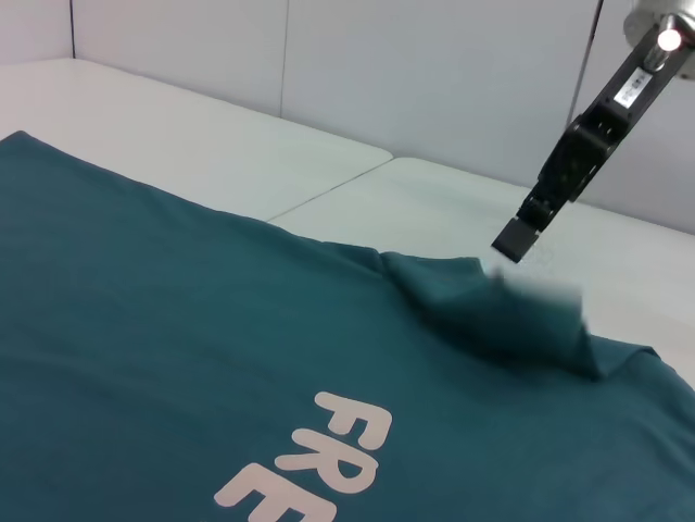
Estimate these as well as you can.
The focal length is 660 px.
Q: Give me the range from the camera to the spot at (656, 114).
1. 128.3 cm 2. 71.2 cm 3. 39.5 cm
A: 2
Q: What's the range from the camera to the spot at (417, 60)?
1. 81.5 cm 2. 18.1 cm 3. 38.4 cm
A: 1
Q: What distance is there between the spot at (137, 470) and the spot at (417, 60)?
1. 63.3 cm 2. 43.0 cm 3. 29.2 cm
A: 1
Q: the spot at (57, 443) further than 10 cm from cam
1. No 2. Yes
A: 2
